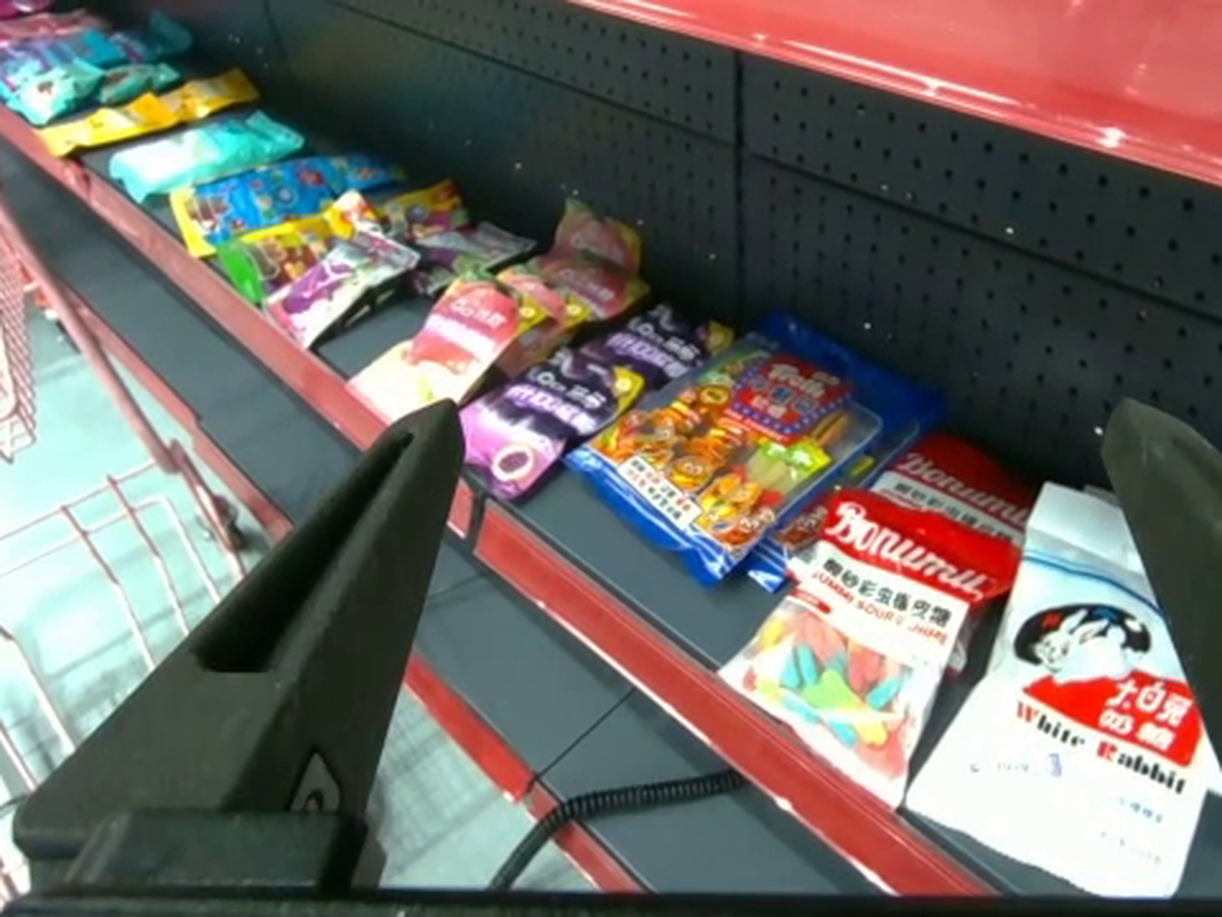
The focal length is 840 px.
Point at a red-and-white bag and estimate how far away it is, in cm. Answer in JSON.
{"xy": [884, 599], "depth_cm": 48.9}
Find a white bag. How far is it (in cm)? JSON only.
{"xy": [1075, 701], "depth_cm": 44.6}
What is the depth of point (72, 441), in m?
1.416
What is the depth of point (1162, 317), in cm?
50.3
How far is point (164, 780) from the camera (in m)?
0.068
